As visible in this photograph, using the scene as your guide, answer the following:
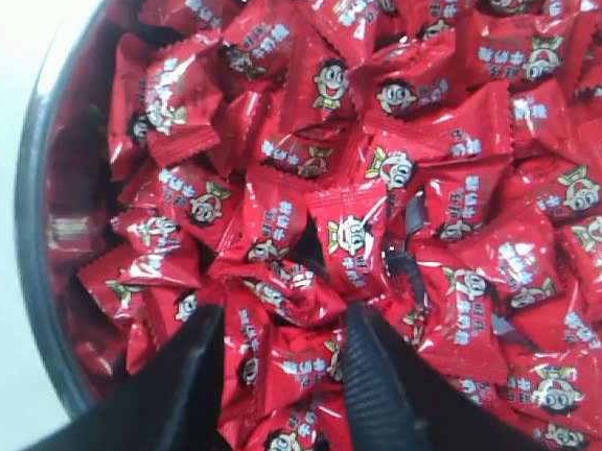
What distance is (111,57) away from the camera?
0.166 metres

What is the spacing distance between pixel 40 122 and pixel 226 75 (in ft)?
0.199

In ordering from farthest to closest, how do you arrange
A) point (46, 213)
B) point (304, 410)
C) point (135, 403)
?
point (304, 410) > point (46, 213) > point (135, 403)

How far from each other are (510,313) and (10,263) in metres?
0.187

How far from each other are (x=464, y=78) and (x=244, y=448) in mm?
147

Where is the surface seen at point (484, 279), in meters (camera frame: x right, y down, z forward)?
(0.061, 0.018, 0.175)

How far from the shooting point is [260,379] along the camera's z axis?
176 mm

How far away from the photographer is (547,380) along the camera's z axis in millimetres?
171

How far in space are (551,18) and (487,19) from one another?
0.062 feet

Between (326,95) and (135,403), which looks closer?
(135,403)

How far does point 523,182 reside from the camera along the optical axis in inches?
6.70

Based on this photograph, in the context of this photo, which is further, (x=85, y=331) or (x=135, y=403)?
(x=85, y=331)

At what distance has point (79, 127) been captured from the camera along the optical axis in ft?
0.561

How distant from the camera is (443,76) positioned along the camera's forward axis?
16.5cm

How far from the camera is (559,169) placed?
0.552 ft

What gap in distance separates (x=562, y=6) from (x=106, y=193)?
0.164 metres

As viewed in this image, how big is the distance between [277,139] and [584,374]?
0.122 metres

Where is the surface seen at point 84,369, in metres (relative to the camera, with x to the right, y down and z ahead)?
(-0.071, 0.047, 0.169)

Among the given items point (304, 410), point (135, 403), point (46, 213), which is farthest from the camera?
point (304, 410)

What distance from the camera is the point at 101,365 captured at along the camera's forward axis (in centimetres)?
17.7

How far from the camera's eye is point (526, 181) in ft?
0.558

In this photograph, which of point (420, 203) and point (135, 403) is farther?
point (420, 203)

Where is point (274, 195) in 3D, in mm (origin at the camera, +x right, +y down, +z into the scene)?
(-9, -10, 178)
